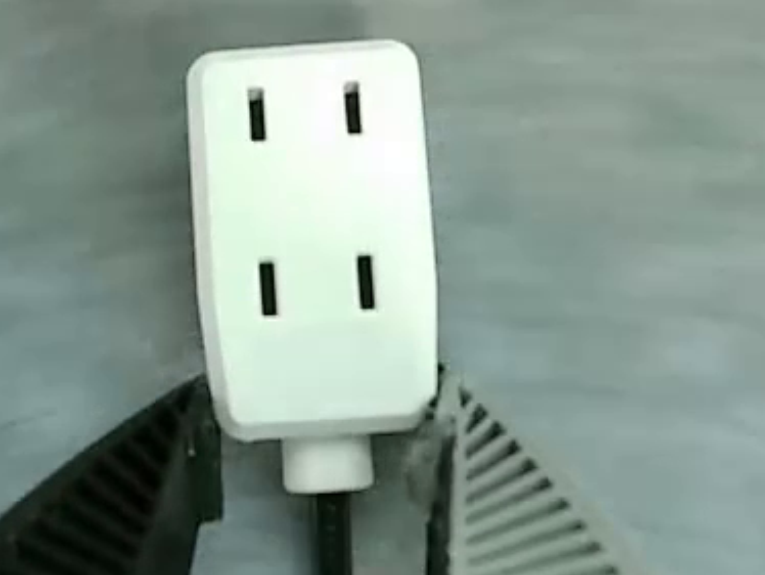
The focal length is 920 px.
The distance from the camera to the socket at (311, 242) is 12cm.
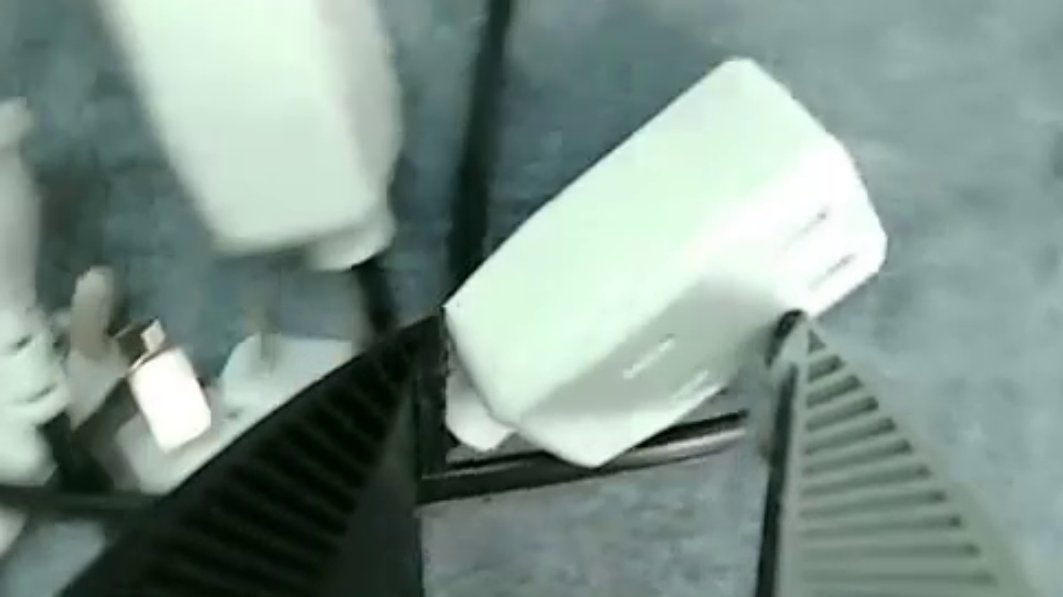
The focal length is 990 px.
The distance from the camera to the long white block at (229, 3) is 10cm.
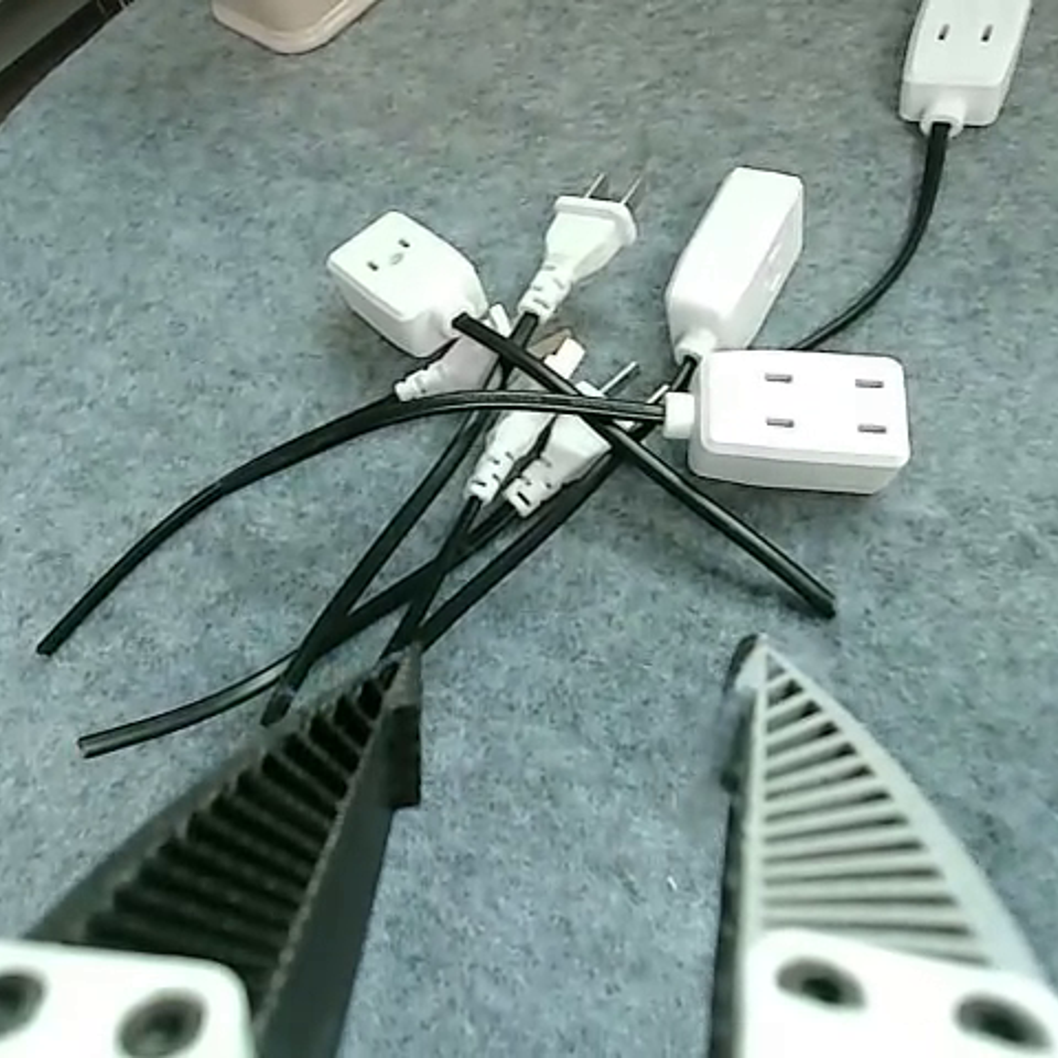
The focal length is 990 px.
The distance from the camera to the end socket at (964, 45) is 32cm.
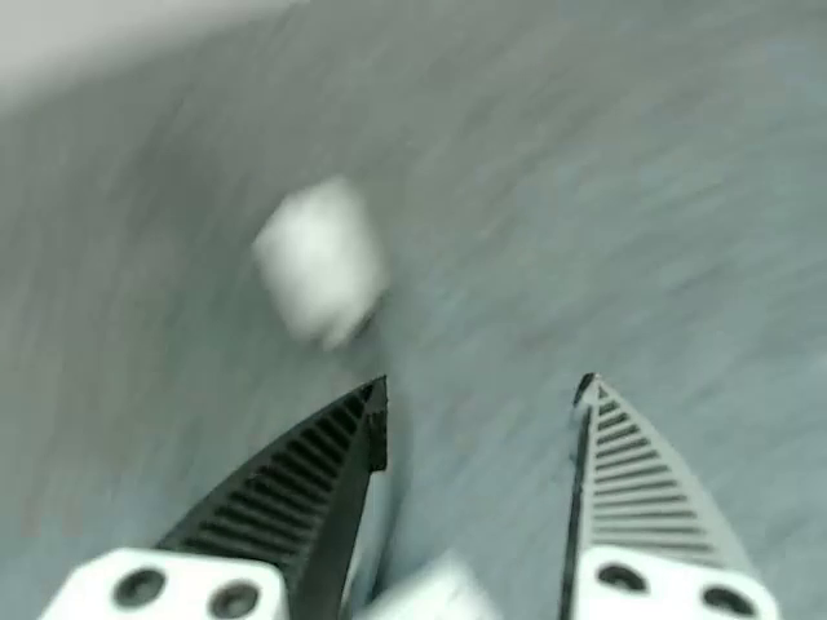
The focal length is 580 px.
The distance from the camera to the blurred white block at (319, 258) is 22cm.
